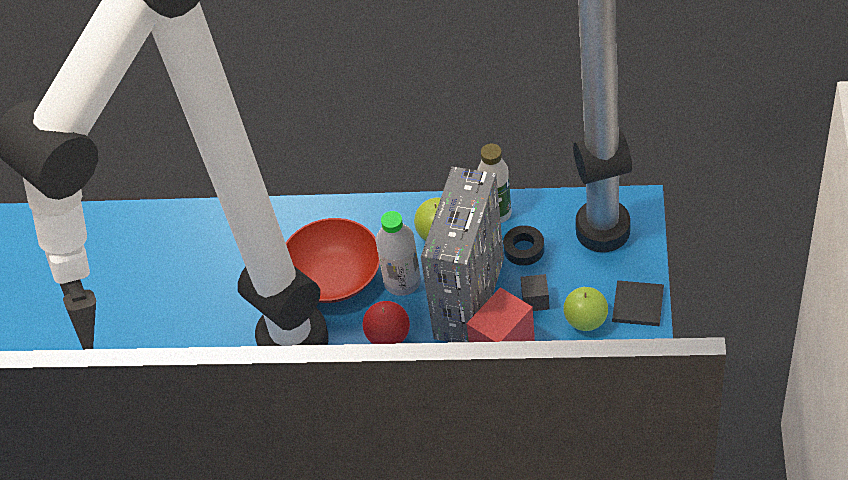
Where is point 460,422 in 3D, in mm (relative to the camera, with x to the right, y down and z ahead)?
(38, 191, 1674)

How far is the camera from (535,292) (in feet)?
7.54

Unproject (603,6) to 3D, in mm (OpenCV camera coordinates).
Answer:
(227, -295, 2019)

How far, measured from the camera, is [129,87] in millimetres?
3708

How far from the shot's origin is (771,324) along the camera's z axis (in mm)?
3153

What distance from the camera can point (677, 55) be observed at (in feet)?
11.84

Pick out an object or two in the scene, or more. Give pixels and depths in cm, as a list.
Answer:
- bottle (397, 255): 228.4 cm
- block (502, 320): 221.7 cm

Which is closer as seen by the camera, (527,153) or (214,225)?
(214,225)

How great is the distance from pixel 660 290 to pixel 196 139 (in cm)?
75.8

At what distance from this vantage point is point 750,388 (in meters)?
3.07

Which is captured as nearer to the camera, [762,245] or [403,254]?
[403,254]

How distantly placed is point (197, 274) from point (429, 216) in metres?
0.37

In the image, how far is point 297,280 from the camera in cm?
218.9

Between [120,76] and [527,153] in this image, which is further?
[527,153]

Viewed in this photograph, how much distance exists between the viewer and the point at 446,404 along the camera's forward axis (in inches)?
64.81

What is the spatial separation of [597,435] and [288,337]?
2.285ft

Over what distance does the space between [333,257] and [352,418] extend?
757 millimetres

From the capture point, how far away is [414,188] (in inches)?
135.67
